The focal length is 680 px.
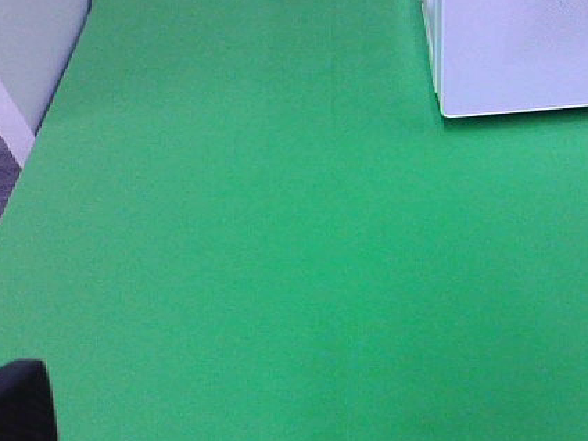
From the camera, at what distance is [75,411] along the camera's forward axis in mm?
431

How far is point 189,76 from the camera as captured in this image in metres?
0.65

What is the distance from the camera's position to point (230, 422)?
408 mm

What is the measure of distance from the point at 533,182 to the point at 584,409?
0.18 metres

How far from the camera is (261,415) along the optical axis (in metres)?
0.41

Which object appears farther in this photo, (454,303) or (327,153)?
(327,153)

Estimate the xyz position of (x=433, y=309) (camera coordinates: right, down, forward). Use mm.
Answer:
(90, 58, 438)

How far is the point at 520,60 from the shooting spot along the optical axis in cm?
48.8

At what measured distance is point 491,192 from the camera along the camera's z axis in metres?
0.50

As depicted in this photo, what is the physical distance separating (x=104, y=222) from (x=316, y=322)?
0.20m

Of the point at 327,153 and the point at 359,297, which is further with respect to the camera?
the point at 327,153

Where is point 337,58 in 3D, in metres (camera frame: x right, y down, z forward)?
(0.041, -0.149, 0.634)

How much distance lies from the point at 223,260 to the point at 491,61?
0.24 meters

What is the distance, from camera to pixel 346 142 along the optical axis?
55.6cm

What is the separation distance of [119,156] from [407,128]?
241 mm

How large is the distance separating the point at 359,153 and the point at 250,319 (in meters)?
0.17

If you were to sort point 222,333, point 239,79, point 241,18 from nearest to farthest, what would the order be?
point 222,333
point 239,79
point 241,18

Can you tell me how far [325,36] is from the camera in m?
0.66

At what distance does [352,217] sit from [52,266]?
0.732 ft

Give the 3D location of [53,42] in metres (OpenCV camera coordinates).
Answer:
(-0.231, -0.171, 0.680)

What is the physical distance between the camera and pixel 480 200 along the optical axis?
0.49 meters

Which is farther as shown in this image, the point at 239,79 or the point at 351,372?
the point at 239,79

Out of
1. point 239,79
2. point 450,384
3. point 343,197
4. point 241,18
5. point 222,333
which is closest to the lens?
point 450,384
